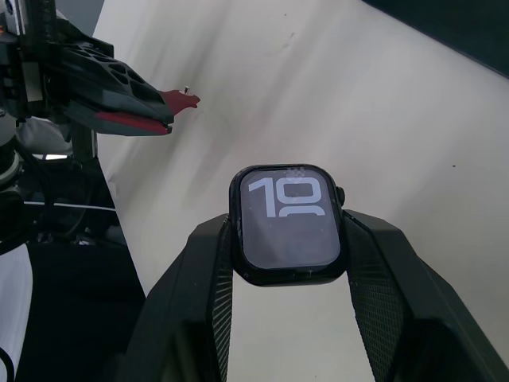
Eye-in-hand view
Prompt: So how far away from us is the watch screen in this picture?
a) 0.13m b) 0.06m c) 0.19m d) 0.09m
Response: d

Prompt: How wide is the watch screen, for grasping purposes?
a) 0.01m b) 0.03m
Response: b

